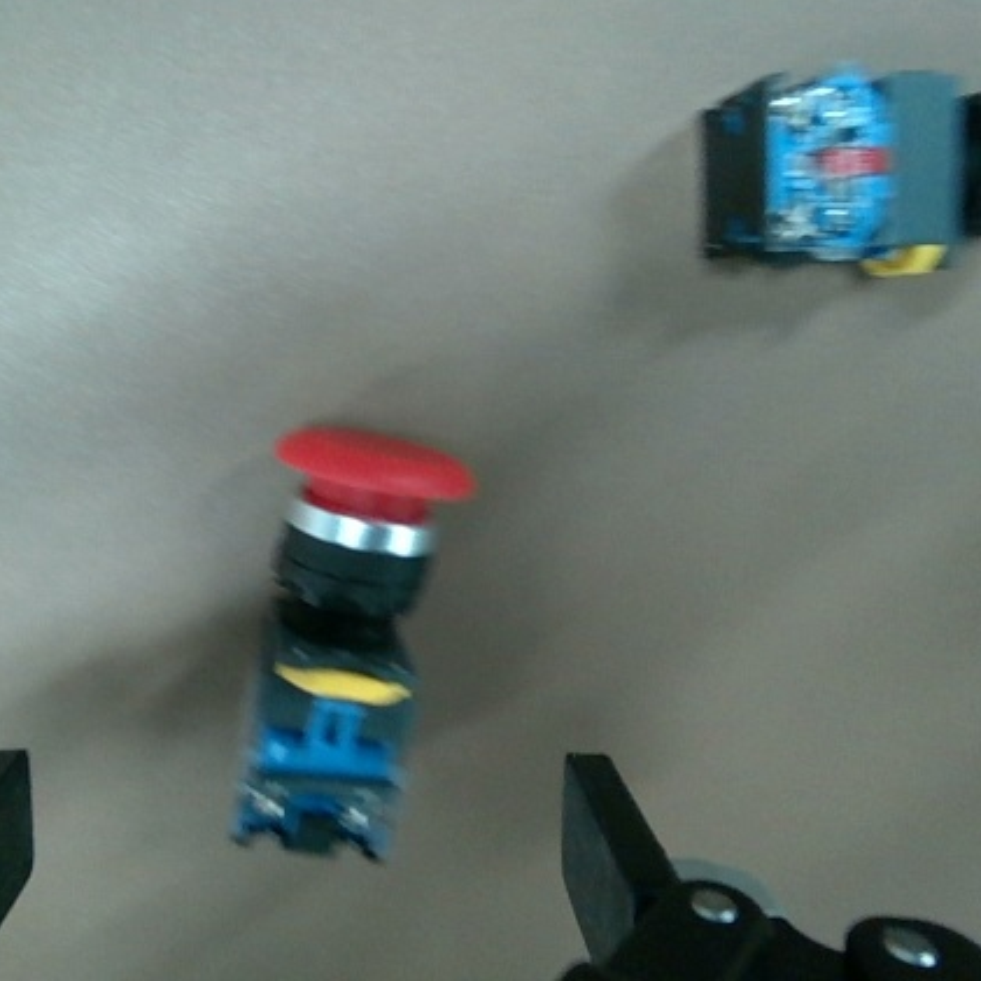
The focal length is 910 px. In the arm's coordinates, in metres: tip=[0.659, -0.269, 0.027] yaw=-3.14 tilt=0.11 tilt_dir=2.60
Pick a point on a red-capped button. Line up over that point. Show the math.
Red-capped button: at (346, 644)
Going straight down, the gripper lands at: (299, 764)
Error right in the picture ≈ 0.009 m
Error up in the picture ≈ 0.022 m
Picture right, in the arm's axes = (cos(yaw), sin(yaw)) = (cos(-3.14), sin(-3.14)) = (-1.000, -0.002)
Picture up, in the arm's axes = (-sin(yaw), cos(yaw)) = (0.002, -1.000)
Move = error right · picture right + error up · picture up = 0.009 · (-1.000, -0.002) + 0.022 · (0.002, -1.000) = (-0.009, -0.022) m
Goal = tip + move = (0.659, -0.269) + (-0.009, -0.022) = (0.650, -0.291) m
Distance to move = √((-0.009)² + (-0.022)²) = 0.024 m
Lined up before the move (within 0.02 m)? 0.024 ≥ 0.02, so no
